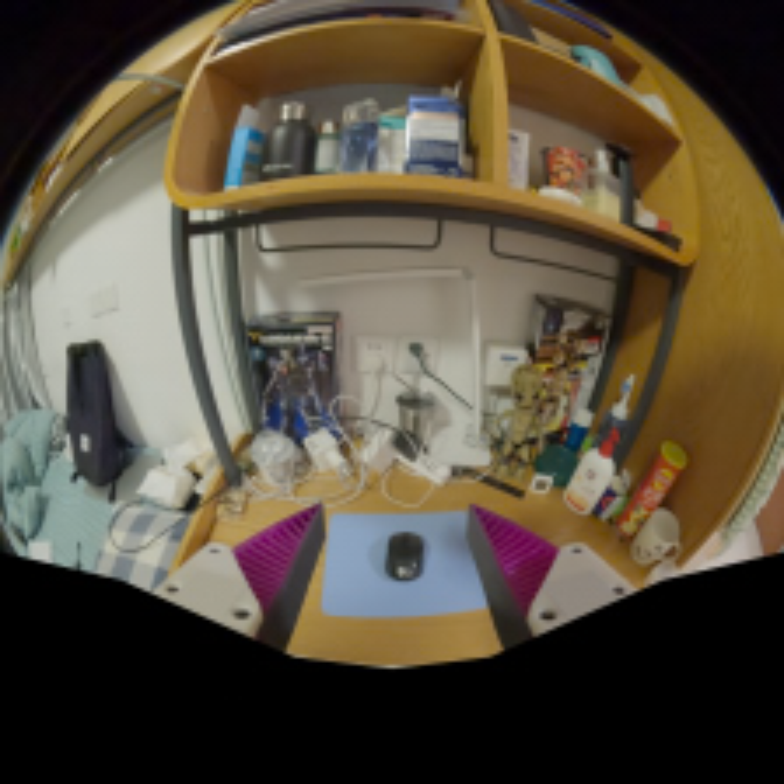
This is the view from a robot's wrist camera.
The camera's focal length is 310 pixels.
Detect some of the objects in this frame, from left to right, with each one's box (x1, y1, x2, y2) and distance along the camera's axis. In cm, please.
white desk lamp: [301, 266, 490, 466], 70.4 cm
white power adapter: [304, 427, 350, 476], 63.5 cm
blue mouse pad: [322, 511, 486, 616], 42.6 cm
white power adapter: [360, 430, 396, 472], 61.7 cm
black computer mouse: [385, 532, 424, 581], 42.2 cm
white spray bottle: [564, 427, 620, 514], 47.2 cm

